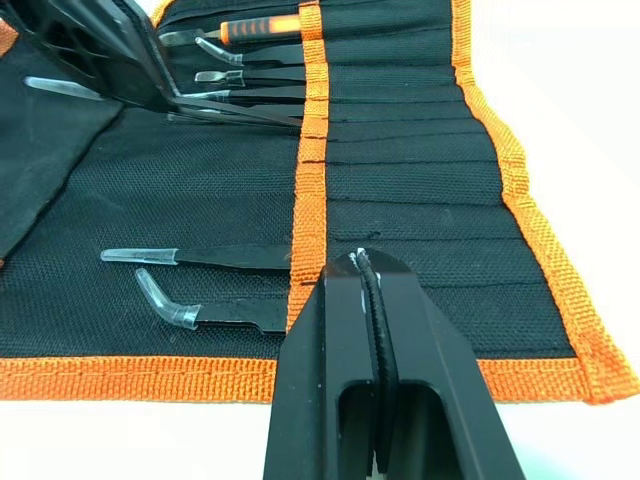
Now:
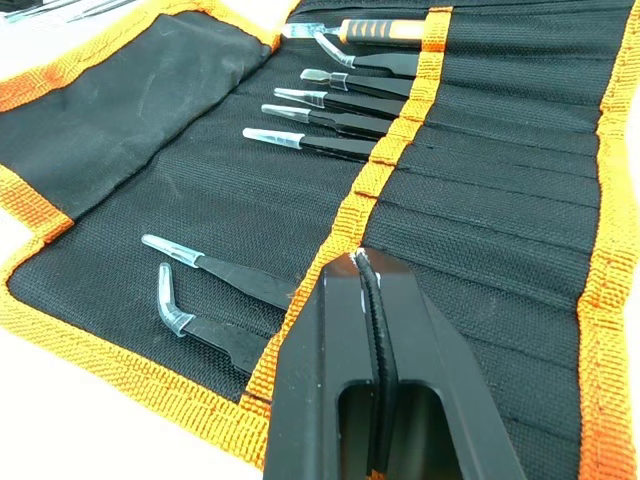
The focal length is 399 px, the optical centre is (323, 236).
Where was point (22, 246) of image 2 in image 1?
out of view
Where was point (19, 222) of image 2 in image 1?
out of view
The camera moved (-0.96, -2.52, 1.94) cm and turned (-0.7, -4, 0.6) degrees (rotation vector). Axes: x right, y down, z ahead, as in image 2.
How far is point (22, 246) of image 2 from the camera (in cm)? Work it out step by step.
In image 1: out of view, so can't triangulate
Estimated depth: about 12.5 cm
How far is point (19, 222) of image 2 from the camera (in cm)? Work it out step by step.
In image 1: out of view, so can't triangulate
Estimated depth: about 13.0 cm
